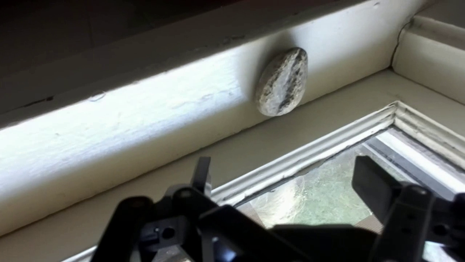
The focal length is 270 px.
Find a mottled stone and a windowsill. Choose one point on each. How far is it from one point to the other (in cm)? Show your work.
Mottled stone: at (282, 82), depth ≈ 20.3 cm
Windowsill: at (120, 127), depth ≈ 19.4 cm
Offset in the image plane ≈ 12.4 cm
Depth offset = 20.3 − 19.4 = 0.9 cm
Total distance = √(offset in the image plane² + depth offset²) = √(12.4² + 0.9²) = 12.4 cm
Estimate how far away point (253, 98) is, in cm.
23.3
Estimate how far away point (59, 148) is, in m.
0.183
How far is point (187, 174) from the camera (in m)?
0.226
